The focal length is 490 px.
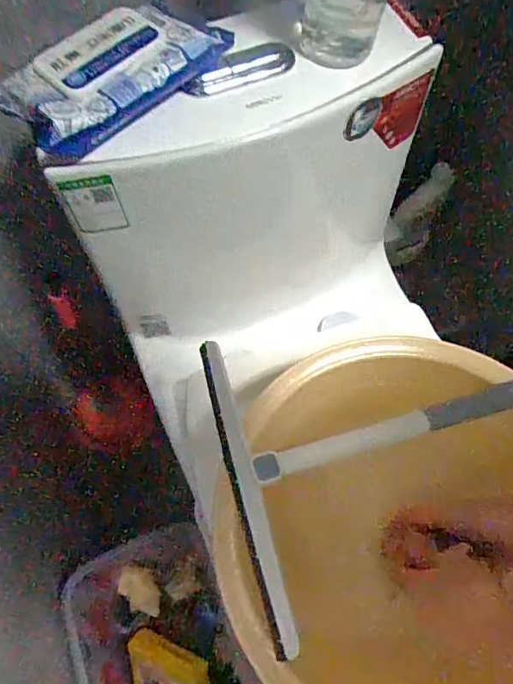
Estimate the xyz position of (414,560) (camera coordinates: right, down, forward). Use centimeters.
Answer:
(12.5, 17.3, 39.1)

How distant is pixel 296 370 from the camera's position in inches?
19.35

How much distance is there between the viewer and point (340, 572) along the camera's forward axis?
39.1 cm

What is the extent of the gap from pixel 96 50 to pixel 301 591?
0.47 metres

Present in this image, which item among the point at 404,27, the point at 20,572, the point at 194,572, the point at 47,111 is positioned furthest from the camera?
the point at 194,572

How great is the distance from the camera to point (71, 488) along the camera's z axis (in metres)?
0.61

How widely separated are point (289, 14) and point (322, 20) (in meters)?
0.03

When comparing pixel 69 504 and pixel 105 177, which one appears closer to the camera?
pixel 105 177

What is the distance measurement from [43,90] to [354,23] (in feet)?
1.01

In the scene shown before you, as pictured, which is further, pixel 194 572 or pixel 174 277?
pixel 194 572

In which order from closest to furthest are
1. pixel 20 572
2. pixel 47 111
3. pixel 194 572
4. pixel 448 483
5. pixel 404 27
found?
pixel 47 111, pixel 448 483, pixel 404 27, pixel 20 572, pixel 194 572

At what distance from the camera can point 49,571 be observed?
58.2 centimetres

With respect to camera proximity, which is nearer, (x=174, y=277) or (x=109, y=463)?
(x=174, y=277)

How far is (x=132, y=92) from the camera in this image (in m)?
0.39

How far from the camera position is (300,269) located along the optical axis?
2.052 feet

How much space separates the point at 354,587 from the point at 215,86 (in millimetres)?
437

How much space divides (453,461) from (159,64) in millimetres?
412

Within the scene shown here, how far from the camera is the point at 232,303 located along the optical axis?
0.63 meters

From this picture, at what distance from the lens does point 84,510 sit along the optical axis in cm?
61.3

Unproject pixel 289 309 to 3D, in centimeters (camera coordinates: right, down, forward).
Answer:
(4.4, -4.4, 66.7)

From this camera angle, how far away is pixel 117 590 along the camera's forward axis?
0.61 m

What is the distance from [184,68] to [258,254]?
22.0 centimetres

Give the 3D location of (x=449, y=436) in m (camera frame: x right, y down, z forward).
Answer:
(0.168, 0.082, 0.431)
